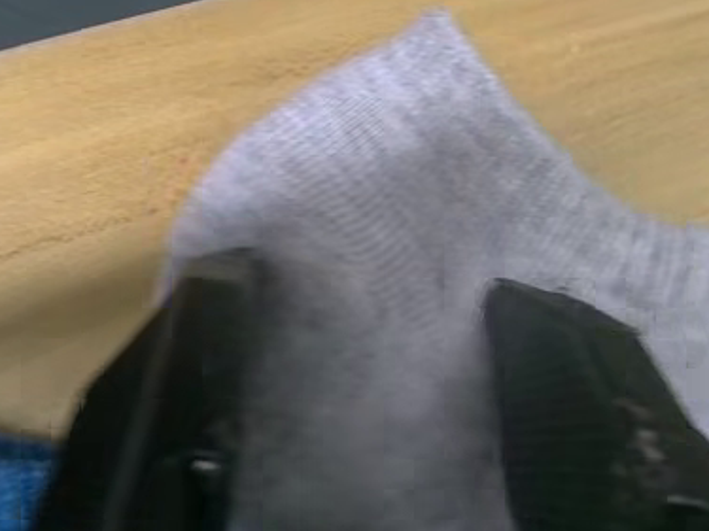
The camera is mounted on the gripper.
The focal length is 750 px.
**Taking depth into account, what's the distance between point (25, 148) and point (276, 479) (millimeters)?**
66mm

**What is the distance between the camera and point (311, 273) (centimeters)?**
10.4cm

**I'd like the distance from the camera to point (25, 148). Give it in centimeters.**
11.6cm

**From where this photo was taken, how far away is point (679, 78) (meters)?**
0.144m

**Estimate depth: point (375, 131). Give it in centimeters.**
11.3cm

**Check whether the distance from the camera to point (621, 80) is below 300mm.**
Yes

